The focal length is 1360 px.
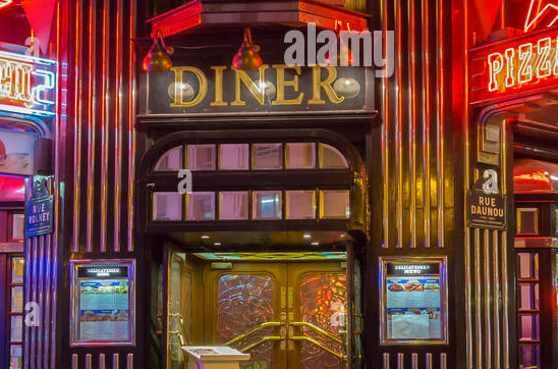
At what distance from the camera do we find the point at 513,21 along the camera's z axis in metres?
14.8

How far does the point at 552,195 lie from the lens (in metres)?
15.6

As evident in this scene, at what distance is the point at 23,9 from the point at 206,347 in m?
4.34

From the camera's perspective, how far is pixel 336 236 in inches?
573

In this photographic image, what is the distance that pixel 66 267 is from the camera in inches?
572

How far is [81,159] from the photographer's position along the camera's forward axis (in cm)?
1461

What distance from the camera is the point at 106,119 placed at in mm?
14581

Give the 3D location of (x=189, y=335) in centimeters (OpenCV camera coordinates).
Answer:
(-107, 183, 1667)

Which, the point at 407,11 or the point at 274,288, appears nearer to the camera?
the point at 407,11

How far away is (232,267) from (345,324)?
1679 mm

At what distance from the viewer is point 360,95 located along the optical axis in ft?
46.4

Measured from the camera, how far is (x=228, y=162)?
1445 cm

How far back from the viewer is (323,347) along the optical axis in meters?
17.0

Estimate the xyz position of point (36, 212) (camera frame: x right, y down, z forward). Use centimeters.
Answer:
(-267, 30, 1512)

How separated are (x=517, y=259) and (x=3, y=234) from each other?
20.2 ft

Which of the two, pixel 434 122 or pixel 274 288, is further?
pixel 274 288

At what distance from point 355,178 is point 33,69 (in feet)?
12.0

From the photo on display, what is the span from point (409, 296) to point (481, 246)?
94cm

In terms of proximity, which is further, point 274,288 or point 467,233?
point 274,288

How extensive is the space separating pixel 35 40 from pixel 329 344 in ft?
17.0

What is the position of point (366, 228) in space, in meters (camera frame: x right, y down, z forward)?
(0.90, 0.46, 14.08)
